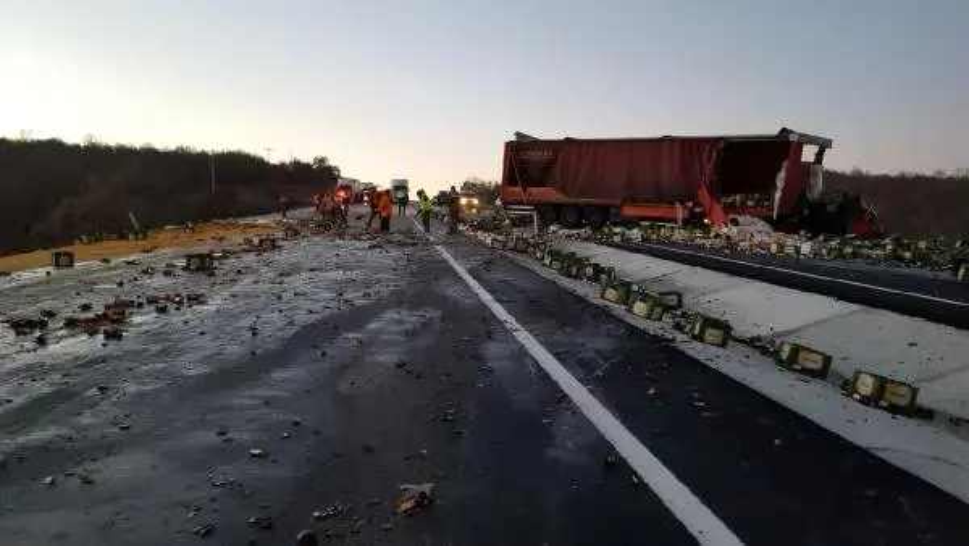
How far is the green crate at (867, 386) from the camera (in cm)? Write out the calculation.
Endpoints: (849, 382), (882, 391)
Real size ≈ 25.3 cm
Size in pixels = sqrt((882 - 849)^2 + (391 - 382)^2) = 34 px
Focal length ≈ 820 px
Depth = focal length * real size / size in pixels = 820 * 25.3 / 34 = 610.2 cm
